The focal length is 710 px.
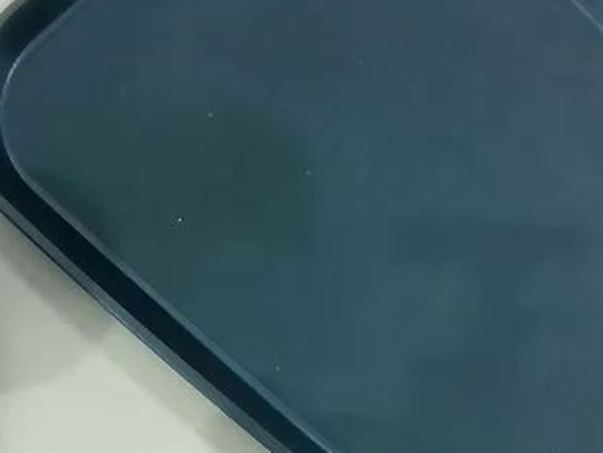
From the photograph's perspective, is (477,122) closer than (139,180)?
No

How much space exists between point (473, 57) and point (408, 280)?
0.346 ft

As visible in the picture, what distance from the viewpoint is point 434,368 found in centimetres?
26.8

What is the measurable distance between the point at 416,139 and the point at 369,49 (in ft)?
0.14

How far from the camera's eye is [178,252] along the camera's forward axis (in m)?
0.26

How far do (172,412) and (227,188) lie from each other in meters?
0.09

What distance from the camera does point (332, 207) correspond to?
0.898 ft

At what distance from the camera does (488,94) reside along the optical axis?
29.8 centimetres

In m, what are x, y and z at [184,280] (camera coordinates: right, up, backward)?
(-0.043, -0.019, -0.257)

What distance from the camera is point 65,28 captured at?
0.27 metres

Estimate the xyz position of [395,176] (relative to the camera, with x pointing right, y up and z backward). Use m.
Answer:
(0.037, 0.020, -0.282)

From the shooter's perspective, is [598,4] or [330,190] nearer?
[330,190]

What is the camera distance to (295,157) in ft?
0.90

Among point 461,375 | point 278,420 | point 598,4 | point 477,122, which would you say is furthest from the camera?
point 598,4

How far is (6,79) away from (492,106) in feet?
0.66

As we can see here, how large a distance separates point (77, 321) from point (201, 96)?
9.9cm

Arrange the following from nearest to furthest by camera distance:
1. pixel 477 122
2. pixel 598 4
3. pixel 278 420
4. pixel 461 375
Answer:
pixel 278 420, pixel 461 375, pixel 477 122, pixel 598 4

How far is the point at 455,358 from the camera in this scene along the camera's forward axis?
270 millimetres

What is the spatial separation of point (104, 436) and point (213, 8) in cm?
17.5

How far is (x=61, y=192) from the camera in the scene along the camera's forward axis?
25.6cm

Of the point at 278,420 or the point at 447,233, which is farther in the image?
the point at 447,233

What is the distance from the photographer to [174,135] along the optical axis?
26.9cm

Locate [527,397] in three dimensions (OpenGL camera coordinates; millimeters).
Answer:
(93, -69, -273)
